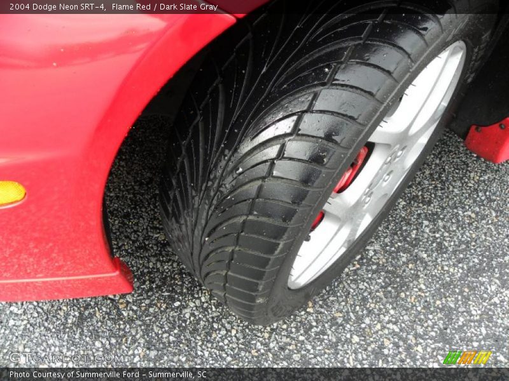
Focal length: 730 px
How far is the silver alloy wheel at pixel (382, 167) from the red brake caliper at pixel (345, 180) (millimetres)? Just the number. 60
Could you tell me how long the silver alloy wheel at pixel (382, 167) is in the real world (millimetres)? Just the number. 467
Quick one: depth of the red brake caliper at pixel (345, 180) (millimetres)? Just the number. 1127
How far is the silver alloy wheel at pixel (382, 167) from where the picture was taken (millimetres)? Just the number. 1127
